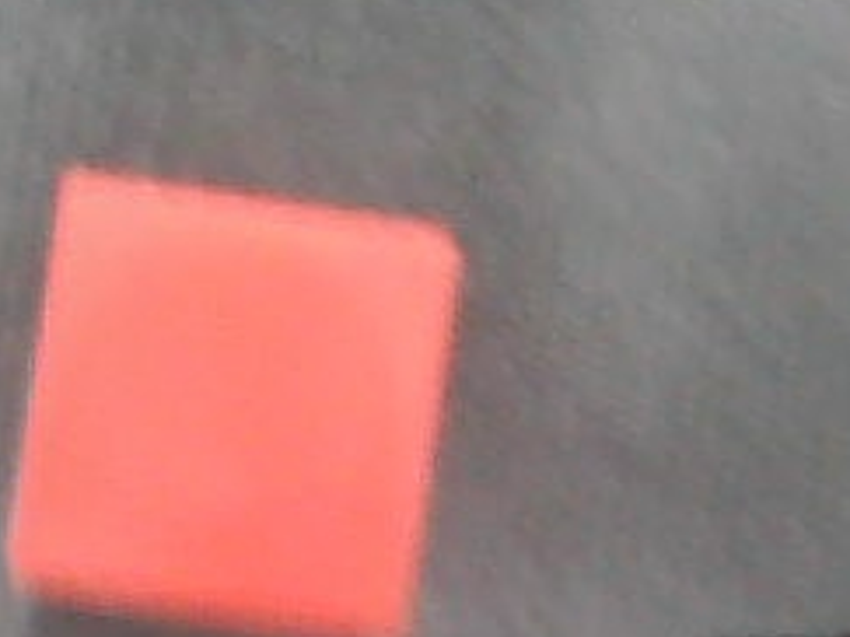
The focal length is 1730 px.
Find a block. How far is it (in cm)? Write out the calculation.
Pixel: (232, 407)
Edge pixels: (31, 382), (440, 442)
Size in pixels = √((440 − 31)² + (442 − 382)²) = 413 px
Actual size ≈ 3.5 cm
Depth = focal length × actual size ÷ size in pixels = 1730 × 3.5 ÷ 413 = 14.7 cm
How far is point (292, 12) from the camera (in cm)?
17.8
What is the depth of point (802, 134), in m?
0.177
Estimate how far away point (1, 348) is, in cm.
17.7
